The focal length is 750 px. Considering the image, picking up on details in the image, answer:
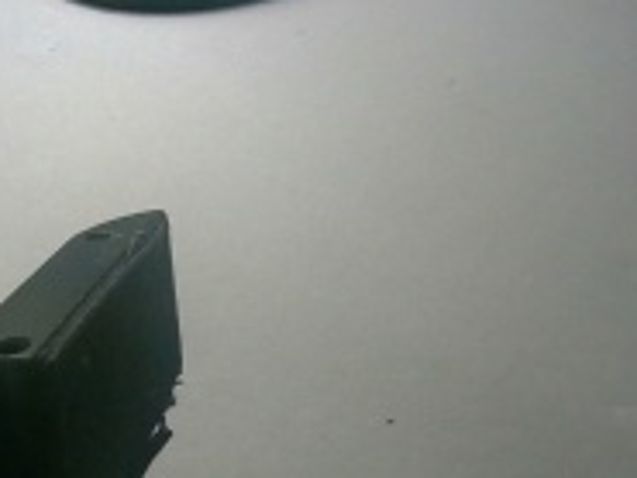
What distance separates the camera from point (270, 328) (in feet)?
0.490

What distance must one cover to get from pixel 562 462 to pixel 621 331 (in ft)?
0.093

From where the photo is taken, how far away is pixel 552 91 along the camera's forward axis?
17.2 centimetres

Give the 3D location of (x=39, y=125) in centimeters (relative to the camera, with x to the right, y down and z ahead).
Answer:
(-6.8, -2.8, 19.1)

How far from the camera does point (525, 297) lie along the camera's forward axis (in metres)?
0.144

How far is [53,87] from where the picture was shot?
7.75 inches

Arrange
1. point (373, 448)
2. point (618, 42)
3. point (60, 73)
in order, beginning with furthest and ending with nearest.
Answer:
point (60, 73), point (618, 42), point (373, 448)

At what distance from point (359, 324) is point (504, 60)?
0.077 m

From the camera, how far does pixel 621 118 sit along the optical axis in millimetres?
164

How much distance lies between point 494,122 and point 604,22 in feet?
0.139

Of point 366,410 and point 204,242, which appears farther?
point 204,242

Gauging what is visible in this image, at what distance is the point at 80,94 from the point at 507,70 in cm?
10.6

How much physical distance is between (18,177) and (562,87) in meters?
0.129

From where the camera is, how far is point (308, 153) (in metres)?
0.173

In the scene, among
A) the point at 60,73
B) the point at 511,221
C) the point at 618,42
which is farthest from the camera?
the point at 60,73

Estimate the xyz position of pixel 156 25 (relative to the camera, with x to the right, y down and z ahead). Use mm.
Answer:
(-42, -57, 204)

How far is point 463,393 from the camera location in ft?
0.445

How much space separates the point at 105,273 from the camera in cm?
8.5

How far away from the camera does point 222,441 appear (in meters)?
0.138

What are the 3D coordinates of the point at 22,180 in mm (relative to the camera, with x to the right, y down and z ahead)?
(-69, -14, 181)

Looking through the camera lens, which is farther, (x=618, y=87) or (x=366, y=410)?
(x=618, y=87)

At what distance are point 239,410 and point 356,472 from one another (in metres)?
0.025
